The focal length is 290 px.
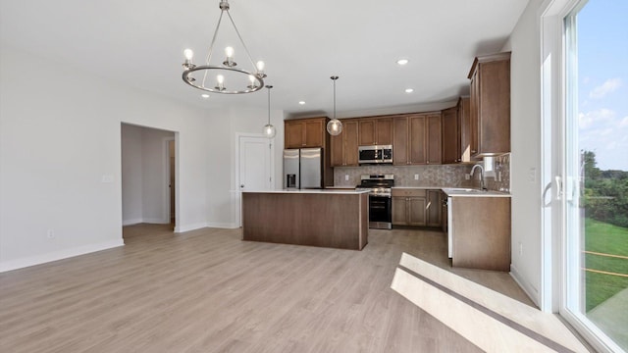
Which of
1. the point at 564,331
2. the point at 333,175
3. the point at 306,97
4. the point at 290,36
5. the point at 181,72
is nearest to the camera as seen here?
the point at 564,331

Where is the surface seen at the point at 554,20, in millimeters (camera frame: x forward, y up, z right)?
(2275, 1221, 1879)

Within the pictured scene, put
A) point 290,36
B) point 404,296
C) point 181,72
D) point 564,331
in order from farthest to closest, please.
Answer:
point 181,72, point 290,36, point 404,296, point 564,331

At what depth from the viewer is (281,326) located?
6.98 feet

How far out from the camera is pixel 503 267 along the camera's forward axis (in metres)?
3.30

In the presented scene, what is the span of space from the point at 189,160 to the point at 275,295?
4527mm

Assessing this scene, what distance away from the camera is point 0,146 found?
139 inches

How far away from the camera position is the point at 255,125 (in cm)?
668

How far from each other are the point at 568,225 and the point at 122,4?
4.17 m

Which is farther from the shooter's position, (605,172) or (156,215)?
(156,215)

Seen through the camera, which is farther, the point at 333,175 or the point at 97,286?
the point at 333,175

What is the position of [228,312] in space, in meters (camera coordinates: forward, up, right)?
(2.36, -1.10, -0.69)

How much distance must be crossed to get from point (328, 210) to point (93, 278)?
3013mm

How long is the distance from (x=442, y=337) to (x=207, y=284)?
2.19m

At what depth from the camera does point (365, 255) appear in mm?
4066

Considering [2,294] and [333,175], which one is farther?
[333,175]

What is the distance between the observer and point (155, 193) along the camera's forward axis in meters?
7.45

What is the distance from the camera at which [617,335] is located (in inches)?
66.3

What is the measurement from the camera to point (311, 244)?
4.64 metres

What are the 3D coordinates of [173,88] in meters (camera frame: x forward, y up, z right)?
(5.20, 1.56, -2.51)

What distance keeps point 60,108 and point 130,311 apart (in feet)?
11.1

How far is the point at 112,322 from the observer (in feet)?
7.24

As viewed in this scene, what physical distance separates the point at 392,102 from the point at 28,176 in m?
6.15
